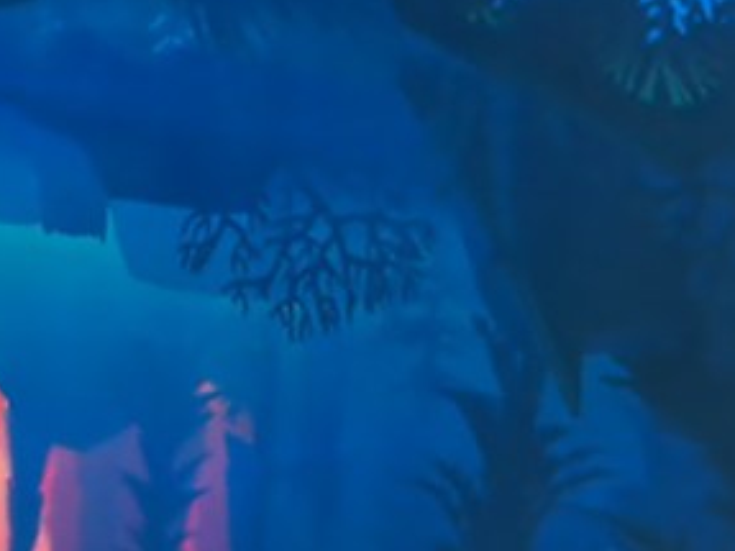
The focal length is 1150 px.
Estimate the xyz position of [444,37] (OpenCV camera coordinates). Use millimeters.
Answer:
(23, -74, 370)

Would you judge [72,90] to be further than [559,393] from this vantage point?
No

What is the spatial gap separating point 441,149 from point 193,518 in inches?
5.49

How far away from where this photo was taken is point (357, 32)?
0.365 metres

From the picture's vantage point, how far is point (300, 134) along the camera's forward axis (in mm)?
362

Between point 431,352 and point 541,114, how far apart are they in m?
0.082

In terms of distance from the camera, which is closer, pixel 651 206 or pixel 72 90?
pixel 72 90

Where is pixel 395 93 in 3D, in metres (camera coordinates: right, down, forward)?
(0.009, -0.057, 0.367)

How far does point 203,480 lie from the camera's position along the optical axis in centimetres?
35.8

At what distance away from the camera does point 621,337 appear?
1.251 feet

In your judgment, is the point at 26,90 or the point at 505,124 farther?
the point at 505,124

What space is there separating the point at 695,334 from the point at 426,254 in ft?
0.293

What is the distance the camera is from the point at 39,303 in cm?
34.8

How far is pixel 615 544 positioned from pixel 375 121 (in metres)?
0.154

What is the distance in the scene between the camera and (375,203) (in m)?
0.367

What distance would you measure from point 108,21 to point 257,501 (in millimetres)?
156

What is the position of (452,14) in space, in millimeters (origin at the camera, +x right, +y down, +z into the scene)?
(26, -81, 370)

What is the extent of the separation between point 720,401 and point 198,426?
0.166 meters

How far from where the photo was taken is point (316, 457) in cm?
36.4

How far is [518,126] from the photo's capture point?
1.229ft

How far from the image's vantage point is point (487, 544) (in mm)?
375
